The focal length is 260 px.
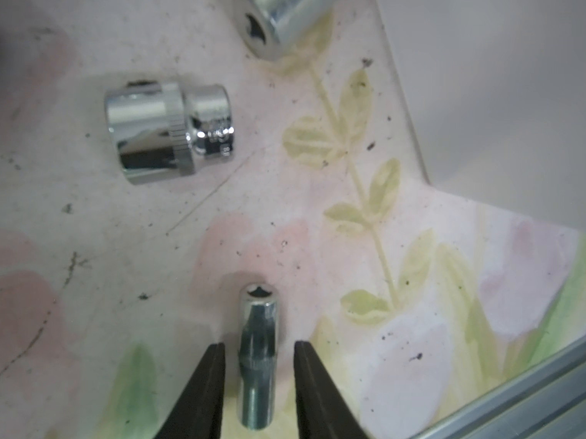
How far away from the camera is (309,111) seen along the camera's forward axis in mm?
95

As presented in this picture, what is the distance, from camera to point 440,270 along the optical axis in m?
0.135

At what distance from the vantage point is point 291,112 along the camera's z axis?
0.304 feet

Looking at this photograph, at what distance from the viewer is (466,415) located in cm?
16.3

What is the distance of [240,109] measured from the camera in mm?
86

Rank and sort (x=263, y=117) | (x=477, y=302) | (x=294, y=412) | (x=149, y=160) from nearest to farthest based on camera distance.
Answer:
1. (x=149, y=160)
2. (x=263, y=117)
3. (x=294, y=412)
4. (x=477, y=302)

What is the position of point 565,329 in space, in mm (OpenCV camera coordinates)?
(163, 62, 183)

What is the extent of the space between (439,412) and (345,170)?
140 millimetres

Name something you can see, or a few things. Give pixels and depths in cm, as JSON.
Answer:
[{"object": "slim socket", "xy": [257, 362], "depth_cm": 9.3}, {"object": "chunky socket", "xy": [170, 131], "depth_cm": 5.9}]

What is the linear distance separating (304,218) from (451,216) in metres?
0.074

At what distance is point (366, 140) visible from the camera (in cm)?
10.6

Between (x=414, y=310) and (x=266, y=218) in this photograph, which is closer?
(x=266, y=218)

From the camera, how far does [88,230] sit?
0.244 ft

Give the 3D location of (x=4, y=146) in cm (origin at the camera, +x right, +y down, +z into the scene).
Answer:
(-8.2, -1.9, 6.2)

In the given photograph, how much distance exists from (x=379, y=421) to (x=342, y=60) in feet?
0.519

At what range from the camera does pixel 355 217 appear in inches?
4.38

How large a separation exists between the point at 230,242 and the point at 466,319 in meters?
0.131

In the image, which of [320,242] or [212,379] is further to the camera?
[320,242]
